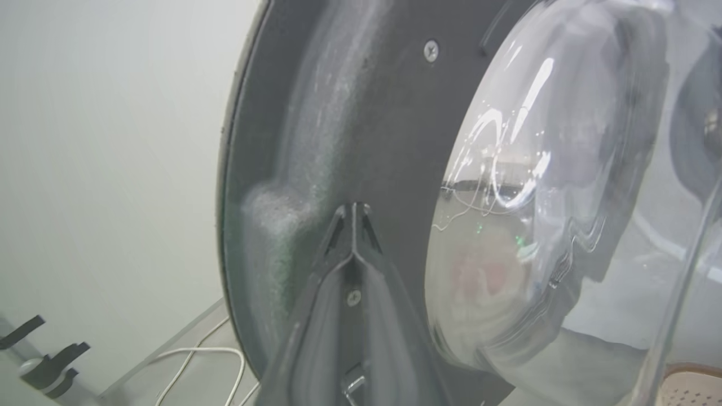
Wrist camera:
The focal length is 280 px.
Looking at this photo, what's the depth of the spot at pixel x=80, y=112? 21.1 inches
